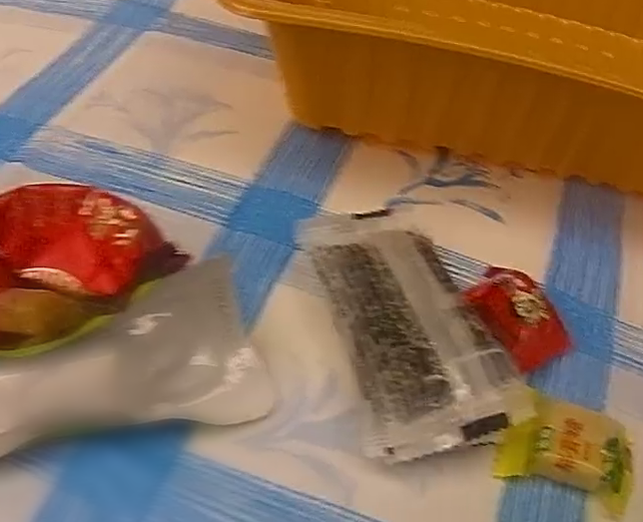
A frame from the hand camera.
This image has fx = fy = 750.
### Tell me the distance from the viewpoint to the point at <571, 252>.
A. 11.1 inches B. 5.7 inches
A. 11.1 inches

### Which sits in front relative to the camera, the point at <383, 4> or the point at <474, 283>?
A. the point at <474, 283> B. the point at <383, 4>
A. the point at <474, 283>

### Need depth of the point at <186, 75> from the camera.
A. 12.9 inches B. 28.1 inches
A. 12.9 inches

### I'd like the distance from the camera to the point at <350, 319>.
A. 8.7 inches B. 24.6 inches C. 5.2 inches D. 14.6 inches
A. 8.7 inches

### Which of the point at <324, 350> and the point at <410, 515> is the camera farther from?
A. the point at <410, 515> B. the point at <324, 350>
B. the point at <324, 350>

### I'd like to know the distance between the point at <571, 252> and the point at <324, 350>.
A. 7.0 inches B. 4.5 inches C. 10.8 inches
B. 4.5 inches

